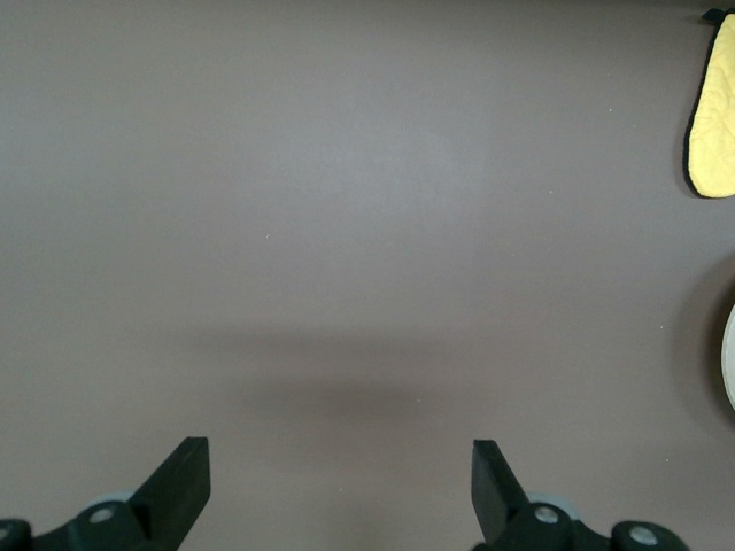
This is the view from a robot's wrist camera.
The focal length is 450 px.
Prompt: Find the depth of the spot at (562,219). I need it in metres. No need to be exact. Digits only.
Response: 0.58

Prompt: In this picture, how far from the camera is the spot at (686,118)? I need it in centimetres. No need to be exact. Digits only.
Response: 57

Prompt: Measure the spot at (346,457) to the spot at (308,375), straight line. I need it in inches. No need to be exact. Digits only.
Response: 5

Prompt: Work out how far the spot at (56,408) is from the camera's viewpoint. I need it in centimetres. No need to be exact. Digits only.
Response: 59

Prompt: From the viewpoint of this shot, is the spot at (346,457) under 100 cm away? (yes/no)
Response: yes

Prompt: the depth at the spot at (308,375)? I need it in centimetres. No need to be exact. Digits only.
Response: 59

